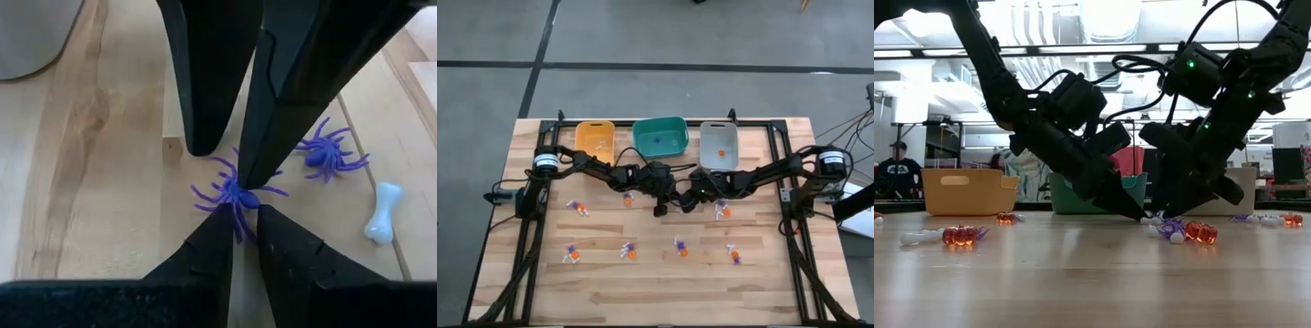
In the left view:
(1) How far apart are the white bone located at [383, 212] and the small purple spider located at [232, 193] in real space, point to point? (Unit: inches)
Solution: 2.3 in
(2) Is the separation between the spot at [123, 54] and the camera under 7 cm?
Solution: no
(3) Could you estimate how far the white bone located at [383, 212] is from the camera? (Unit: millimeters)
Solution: 110 mm
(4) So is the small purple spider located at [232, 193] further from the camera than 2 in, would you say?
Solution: yes
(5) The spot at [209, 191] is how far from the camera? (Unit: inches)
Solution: 4.6 in
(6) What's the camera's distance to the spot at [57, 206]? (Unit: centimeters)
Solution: 11.3 cm
